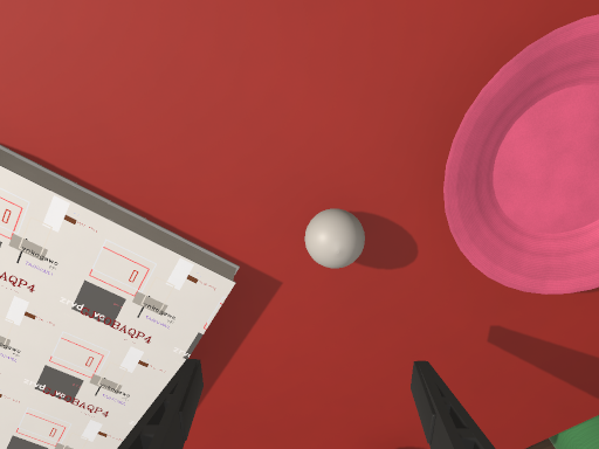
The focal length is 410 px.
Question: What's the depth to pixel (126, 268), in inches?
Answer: About 9.7 inches

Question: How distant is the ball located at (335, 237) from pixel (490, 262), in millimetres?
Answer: About 103 millimetres

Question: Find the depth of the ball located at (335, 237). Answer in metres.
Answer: About 0.225 metres

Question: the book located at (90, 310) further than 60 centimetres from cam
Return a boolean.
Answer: False

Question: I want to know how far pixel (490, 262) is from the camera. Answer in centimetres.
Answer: About 25.1 centimetres

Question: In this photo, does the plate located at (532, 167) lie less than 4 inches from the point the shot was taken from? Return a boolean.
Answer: False

